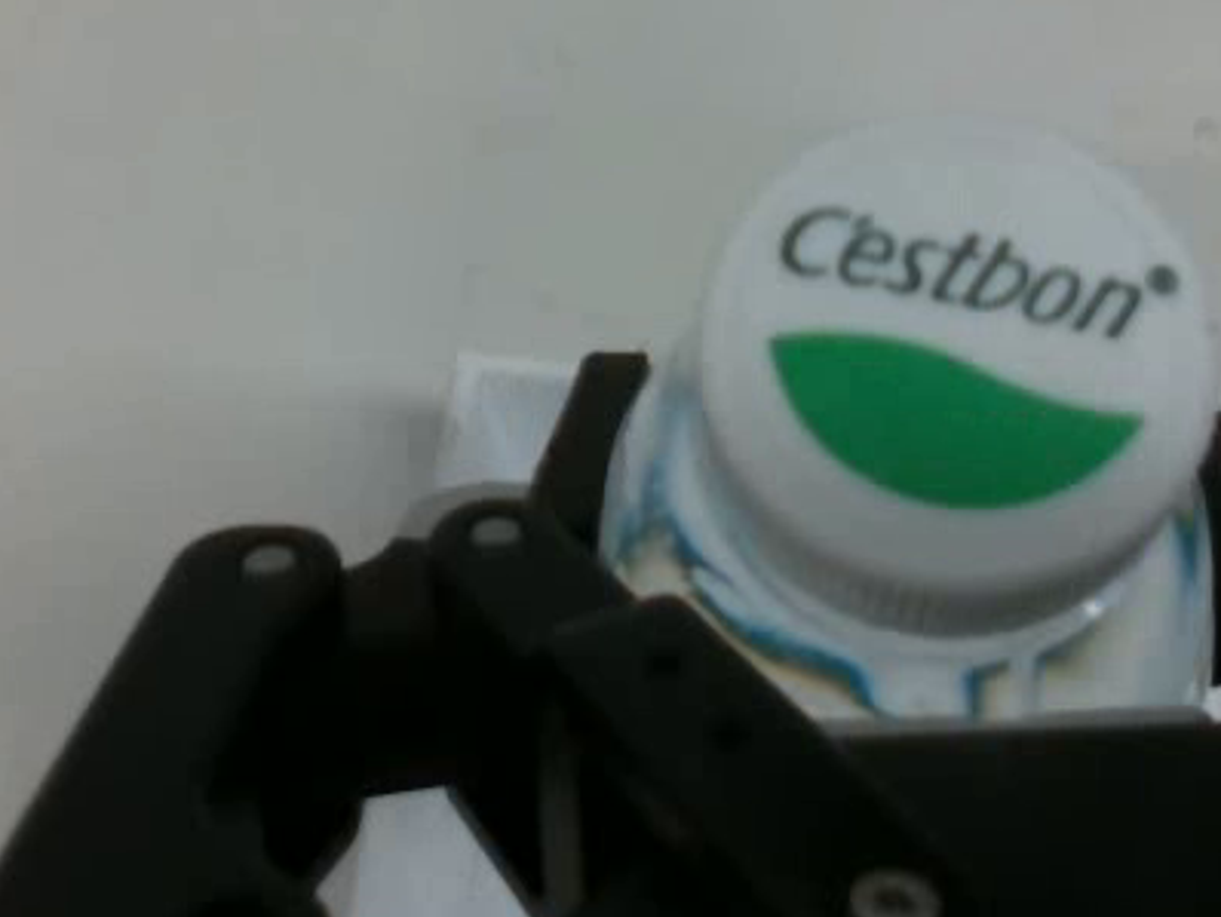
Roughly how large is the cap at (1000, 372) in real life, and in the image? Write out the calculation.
Real size ≈ 3.7 cm
Edge pixels: (702, 394), (1213, 357)
Size in the image = sqrt((1213 - 702)^2 + (394 - 357)^2) = 512 px
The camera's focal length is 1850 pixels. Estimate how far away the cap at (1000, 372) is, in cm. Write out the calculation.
Depth = focal length * real size / size in the image = 1850 * 3.7 / 512 = 13.4 cm
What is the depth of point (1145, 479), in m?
0.133
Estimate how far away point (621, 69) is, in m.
0.429
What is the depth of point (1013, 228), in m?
0.142
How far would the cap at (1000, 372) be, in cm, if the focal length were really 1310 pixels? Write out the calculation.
Depth = focal length * real size / size in the image = 1310 * 3.7 / 512 = 9.5 cm
